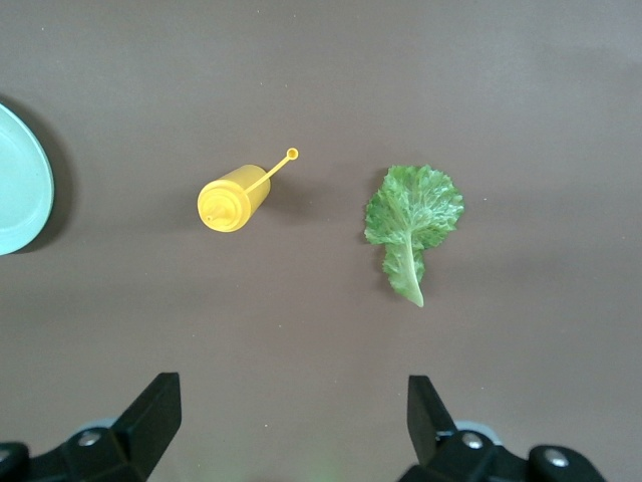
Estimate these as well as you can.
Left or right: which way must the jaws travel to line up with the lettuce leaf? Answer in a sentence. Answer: To line up with the lettuce leaf, the gripper must shift right.
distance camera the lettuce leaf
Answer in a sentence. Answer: As far as I can tell, the lettuce leaf is 46.7 cm from the camera.
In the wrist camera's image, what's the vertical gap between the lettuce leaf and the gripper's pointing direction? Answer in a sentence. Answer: Relative to where the jaws point in the wrist view, the lettuce leaf is 6.5 cm up.
